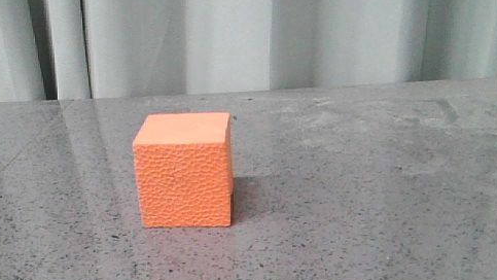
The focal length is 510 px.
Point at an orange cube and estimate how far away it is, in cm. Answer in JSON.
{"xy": [183, 169], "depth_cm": 31.9}
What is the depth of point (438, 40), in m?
0.654
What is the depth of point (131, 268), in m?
0.298
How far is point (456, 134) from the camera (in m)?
0.471
